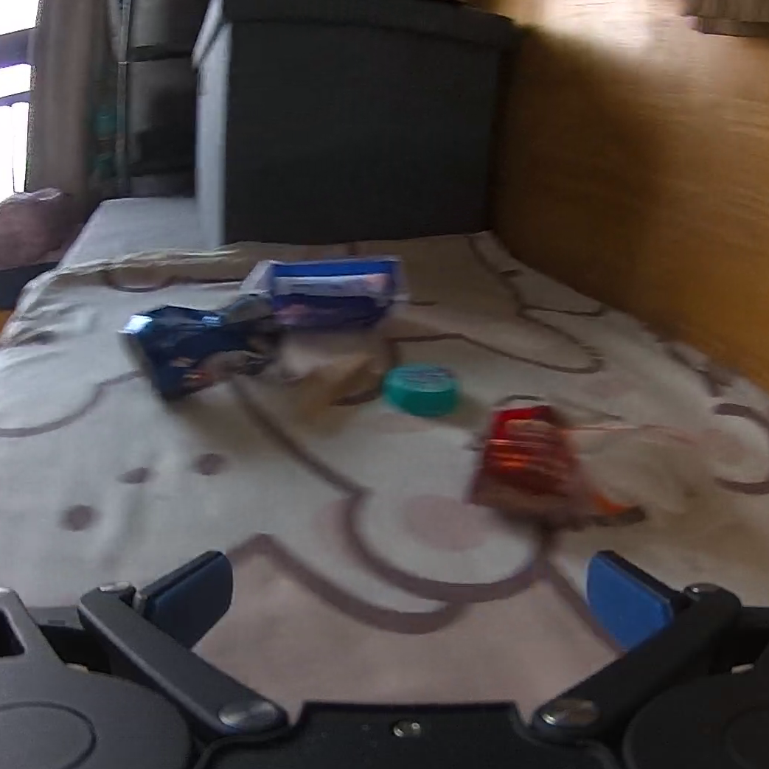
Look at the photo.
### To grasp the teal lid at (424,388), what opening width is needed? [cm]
about 5.3 centimetres

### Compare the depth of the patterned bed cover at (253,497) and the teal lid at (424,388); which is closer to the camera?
the patterned bed cover

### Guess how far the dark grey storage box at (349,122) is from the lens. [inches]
about 22.6 inches

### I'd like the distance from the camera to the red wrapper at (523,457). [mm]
about 285 millimetres

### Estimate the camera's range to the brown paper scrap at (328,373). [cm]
about 38.0 centimetres

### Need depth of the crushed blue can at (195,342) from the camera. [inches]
about 13.2 inches

